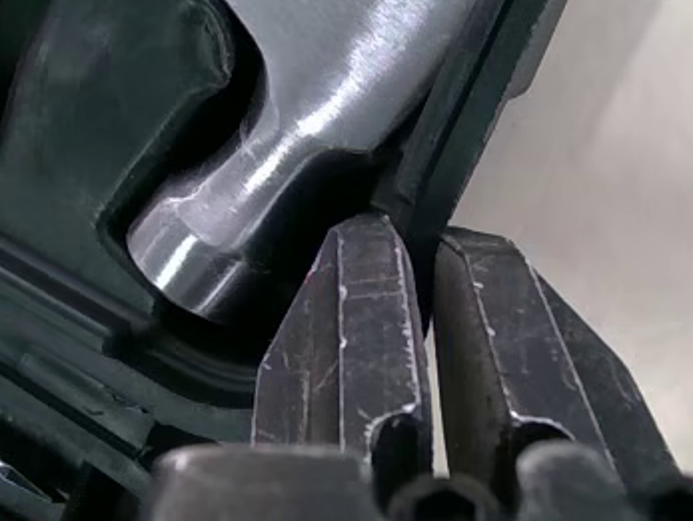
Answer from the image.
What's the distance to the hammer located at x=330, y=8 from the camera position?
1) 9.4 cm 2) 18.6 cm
1)
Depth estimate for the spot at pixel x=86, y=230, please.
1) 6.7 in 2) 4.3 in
2)
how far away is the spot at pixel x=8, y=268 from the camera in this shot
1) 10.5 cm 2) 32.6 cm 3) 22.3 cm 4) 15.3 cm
1)
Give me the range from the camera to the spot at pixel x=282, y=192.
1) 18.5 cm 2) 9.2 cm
2)
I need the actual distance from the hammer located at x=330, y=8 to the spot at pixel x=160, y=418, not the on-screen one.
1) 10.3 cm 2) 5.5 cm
2)
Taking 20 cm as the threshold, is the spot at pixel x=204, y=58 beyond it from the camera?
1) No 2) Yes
1)
